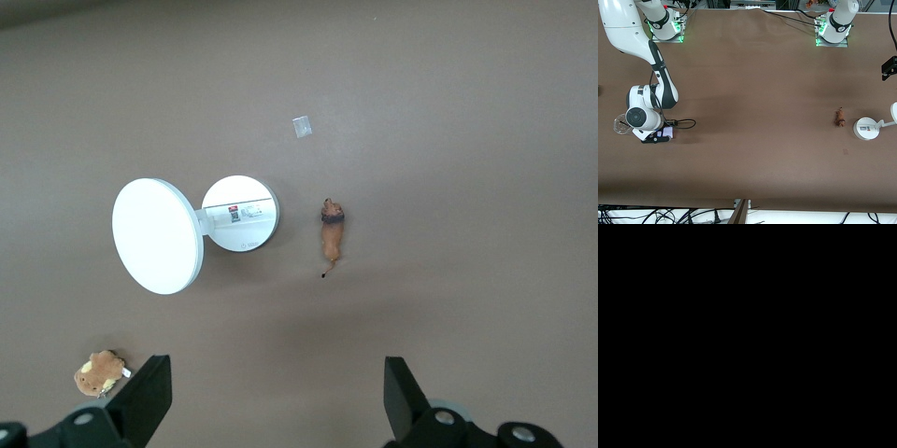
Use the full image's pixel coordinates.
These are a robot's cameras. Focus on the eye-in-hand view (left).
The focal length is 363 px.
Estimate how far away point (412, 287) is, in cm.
57.6
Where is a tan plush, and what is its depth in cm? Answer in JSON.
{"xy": [98, 372], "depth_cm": 60.1}
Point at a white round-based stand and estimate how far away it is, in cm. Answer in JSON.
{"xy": [241, 212], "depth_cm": 55.6}
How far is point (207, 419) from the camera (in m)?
0.627
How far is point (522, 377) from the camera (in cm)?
57.8
